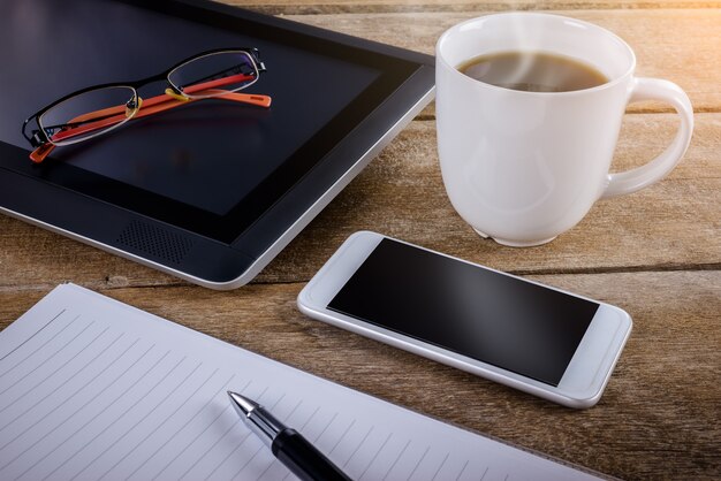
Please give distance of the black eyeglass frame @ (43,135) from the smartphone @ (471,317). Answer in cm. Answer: About 23.5 cm apart.
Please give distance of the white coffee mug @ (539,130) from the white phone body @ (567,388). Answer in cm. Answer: About 11.1 cm apart.
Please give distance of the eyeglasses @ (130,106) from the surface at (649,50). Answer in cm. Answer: About 33.8 cm apart.
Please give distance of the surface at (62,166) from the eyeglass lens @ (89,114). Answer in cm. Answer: About 3.7 cm apart.
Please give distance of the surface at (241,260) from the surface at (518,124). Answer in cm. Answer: About 13.7 cm apart.
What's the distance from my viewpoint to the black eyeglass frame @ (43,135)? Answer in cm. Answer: I'd estimate 60.5 cm.
